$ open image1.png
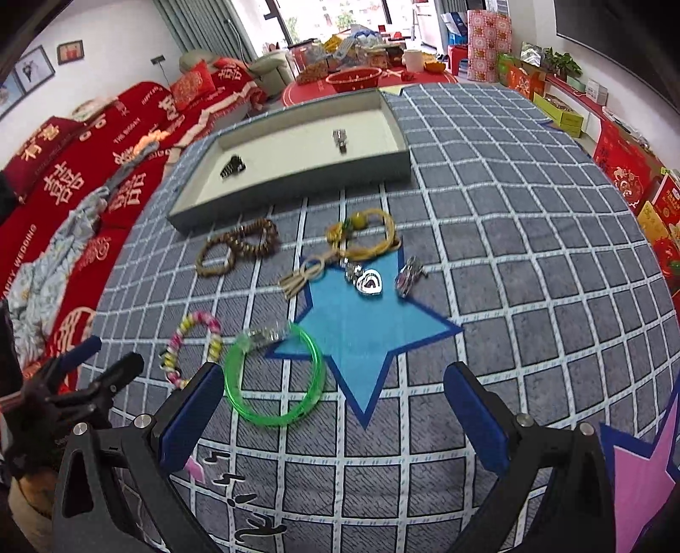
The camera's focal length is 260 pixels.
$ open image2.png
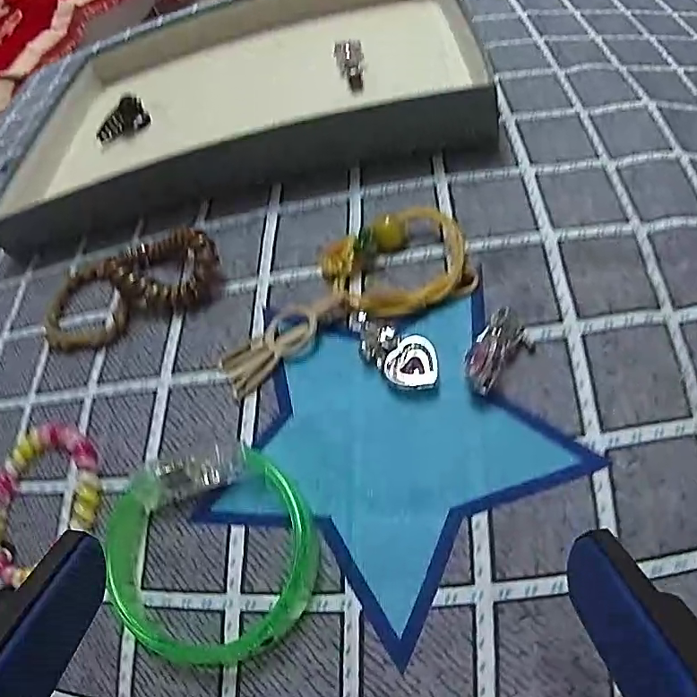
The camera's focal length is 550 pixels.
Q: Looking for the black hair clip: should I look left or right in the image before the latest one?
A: Left.
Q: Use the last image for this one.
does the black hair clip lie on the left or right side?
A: Left.
